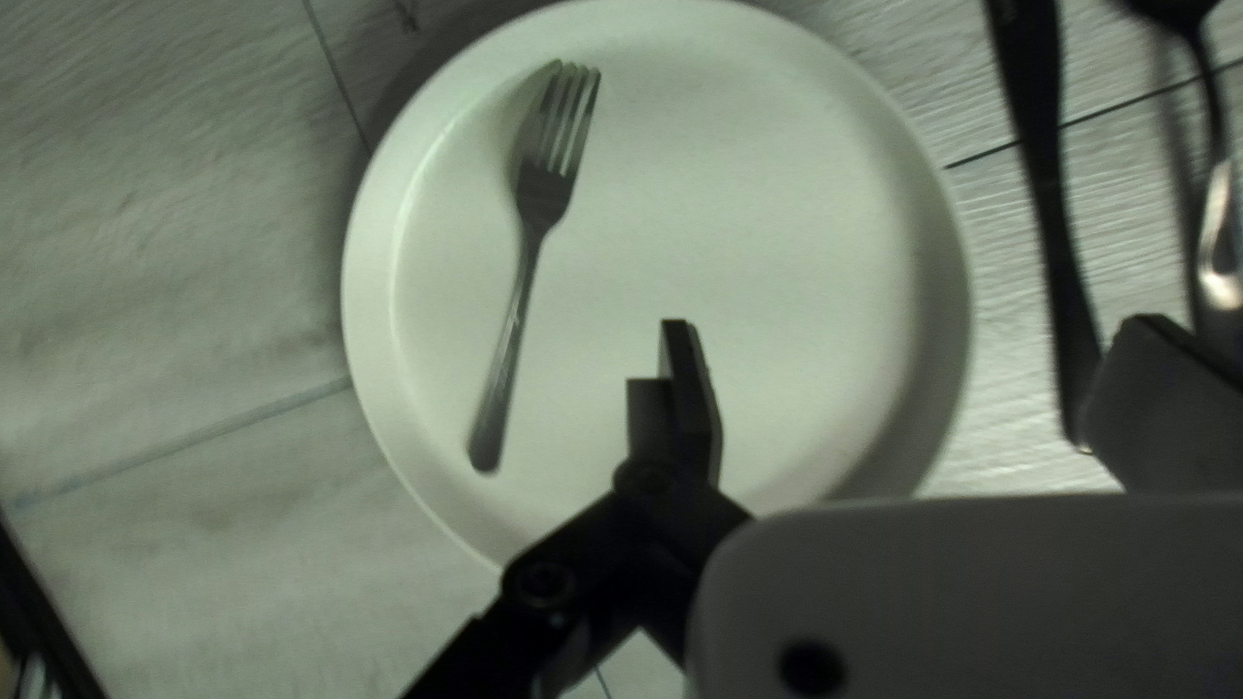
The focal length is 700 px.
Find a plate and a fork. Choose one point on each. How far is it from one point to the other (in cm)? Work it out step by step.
Plate: at (776, 208), depth ~ 27.8 cm
Fork: at (526, 272), depth ~ 30.0 cm
Offset in the image plane ~ 10.5 cm
Depth offset = 30.0 - 27.8 = 2.2 cm
Total distance = sqrt(offset in the image plane**2 + depth offset**2) = sqrt(10.5**2 + 2.2**2) = 10.7 cm
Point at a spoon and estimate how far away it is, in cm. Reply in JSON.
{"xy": [1219, 171], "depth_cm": 24.8}
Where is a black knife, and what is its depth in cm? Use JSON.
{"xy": [1041, 196], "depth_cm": 26.1}
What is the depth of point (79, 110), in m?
0.322
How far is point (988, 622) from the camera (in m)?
0.070
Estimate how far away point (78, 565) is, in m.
0.392
